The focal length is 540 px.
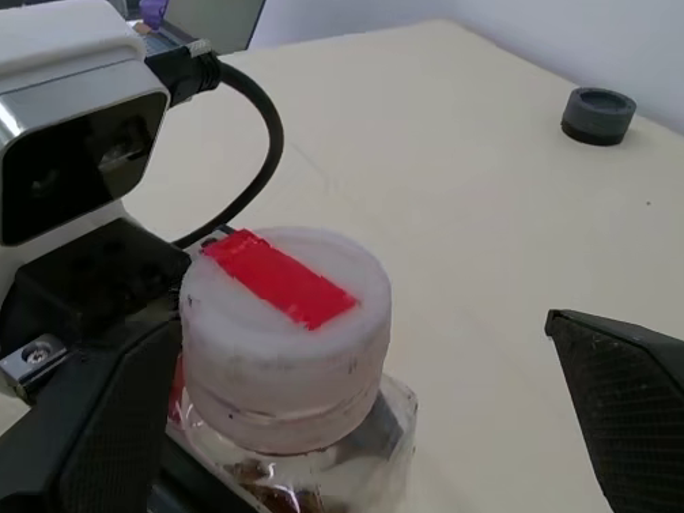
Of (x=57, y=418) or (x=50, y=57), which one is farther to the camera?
(x=50, y=57)

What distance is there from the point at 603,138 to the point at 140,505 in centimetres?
57.2

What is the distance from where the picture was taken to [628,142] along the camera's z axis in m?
0.558

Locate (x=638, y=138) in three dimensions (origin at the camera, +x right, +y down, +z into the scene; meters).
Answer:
(0.303, -0.121, 0.566)

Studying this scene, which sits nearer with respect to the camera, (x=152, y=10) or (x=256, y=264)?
(x=256, y=264)

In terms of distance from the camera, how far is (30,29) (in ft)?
0.353

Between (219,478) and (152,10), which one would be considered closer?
(219,478)

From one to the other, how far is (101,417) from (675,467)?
7.2 centimetres

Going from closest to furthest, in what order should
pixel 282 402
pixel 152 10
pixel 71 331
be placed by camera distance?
pixel 282 402, pixel 71 331, pixel 152 10

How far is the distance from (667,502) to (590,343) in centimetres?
2.6

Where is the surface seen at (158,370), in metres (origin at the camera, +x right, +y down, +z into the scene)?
(-0.029, 0.018, 0.084)

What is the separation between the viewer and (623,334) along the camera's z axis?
83mm

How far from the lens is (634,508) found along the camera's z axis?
0.251 feet

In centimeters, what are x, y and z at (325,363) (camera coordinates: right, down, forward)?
(-0.3, 2.0, 9.7)

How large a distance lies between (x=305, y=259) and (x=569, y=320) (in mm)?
55

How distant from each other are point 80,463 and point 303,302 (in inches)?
2.12

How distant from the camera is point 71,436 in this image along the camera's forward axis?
5.9 centimetres

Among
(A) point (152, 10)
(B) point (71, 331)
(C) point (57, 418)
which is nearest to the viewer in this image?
(C) point (57, 418)

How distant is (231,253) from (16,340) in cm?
6.8

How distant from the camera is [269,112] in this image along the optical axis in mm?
196

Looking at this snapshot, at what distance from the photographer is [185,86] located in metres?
0.151

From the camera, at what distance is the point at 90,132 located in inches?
4.41

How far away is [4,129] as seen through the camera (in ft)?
0.320
